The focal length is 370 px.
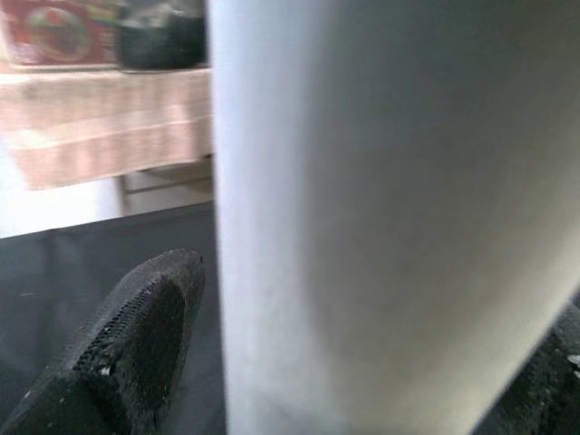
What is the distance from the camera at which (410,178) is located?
0.033m

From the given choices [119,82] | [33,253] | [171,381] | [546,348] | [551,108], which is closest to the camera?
[551,108]

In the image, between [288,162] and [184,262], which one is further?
[184,262]

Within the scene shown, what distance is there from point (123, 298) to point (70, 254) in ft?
0.866

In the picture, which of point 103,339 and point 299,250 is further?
point 103,339

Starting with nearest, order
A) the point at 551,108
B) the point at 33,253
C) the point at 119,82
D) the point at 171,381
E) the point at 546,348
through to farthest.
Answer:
the point at 551,108
the point at 546,348
the point at 171,381
the point at 33,253
the point at 119,82

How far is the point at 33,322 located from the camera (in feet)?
0.805

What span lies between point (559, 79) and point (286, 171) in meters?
0.024

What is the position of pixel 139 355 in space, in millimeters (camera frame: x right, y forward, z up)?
(-27, 64, -25)

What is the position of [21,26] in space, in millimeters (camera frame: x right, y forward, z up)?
(-365, 501, 254)

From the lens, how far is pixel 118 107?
611mm

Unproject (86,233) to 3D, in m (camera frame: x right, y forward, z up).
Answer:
(-0.171, 0.308, -0.017)

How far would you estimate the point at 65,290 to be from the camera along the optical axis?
0.268 meters

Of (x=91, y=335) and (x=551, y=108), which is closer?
(x=551, y=108)

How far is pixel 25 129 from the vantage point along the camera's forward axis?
54.3cm

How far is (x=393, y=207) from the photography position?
1.35 inches

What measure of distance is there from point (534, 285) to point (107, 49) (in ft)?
2.203

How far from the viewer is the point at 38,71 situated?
0.531 metres

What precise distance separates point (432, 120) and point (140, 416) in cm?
6.6

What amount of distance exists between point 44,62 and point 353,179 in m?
0.654

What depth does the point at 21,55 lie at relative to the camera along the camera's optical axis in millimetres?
516

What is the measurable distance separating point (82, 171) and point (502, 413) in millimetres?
692

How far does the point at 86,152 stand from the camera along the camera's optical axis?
613 millimetres
